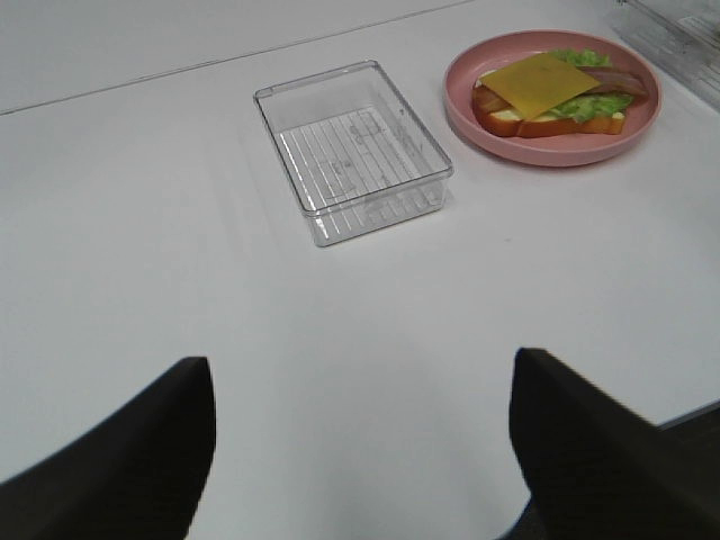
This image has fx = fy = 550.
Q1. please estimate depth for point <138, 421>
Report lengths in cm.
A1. 8.9 cm

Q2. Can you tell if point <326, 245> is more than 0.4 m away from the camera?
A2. yes

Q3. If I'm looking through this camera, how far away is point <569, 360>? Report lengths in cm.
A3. 39.3 cm

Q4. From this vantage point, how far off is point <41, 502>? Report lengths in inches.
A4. 2.7 in

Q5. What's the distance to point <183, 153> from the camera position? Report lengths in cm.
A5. 57.5 cm

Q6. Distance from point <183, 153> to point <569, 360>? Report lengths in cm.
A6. 41.5 cm

